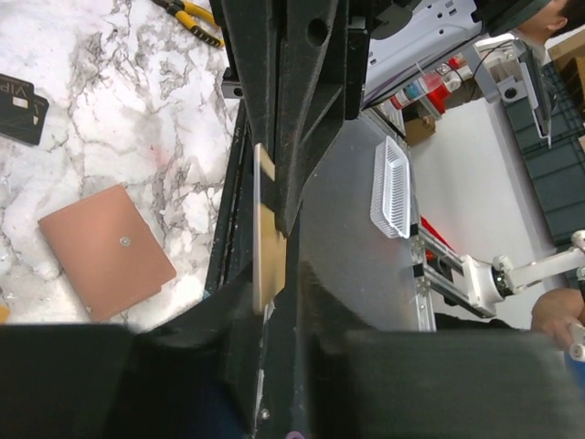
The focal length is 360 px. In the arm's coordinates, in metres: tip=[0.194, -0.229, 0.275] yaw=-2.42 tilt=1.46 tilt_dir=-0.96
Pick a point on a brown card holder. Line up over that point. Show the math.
Brown card holder: at (105, 251)
Going straight down, the gripper lands at: (274, 271)
Error right in the picture: about -0.013 m
Error up in the picture: about 0.083 m
Picture right, in the arm's axes = (cos(yaw), sin(yaw)) = (cos(-2.42), sin(-2.42)) = (-0.751, -0.661)
Picture up, in the arm's axes = (-sin(yaw), cos(yaw)) = (0.661, -0.751)
Move = error right * picture right + error up * picture up = -0.013 * (-0.751, -0.661) + 0.083 * (0.661, -0.751) = (0.065, -0.054) m
Target = tip + move = (0.194, -0.229) + (0.065, -0.054) = (0.259, -0.283) m
Length of the move = sqrt(0.065^2 + (-0.054)^2) = 0.085 m
Lined up before moving (within 0.02 m)? 0.085 >= 0.02, so no
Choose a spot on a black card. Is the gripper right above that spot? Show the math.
Black card: at (20, 109)
Going straight down, the gripper lands at: (274, 271)
Error right in the picture: about -0.116 m
Error up in the picture: about 0.206 m
Picture right, in the arm's axes = (cos(yaw), sin(yaw)) = (cos(-2.42), sin(-2.42)) = (-0.751, -0.661)
Picture up, in the arm's axes = (-sin(yaw), cos(yaw)) = (0.661, -0.751)
Move = error right * picture right + error up * picture up = -0.116 * (-0.751, -0.661) + 0.206 * (0.661, -0.751) = (0.223, -0.078) m
Target = tip + move = (0.194, -0.229) + (0.223, -0.078) = (0.417, -0.307) m
Length of the move = sqrt(0.223^2 + (-0.078)^2) = 0.236 m
Lined up (within 0.02 m)? 0.236 >= 0.02, so no
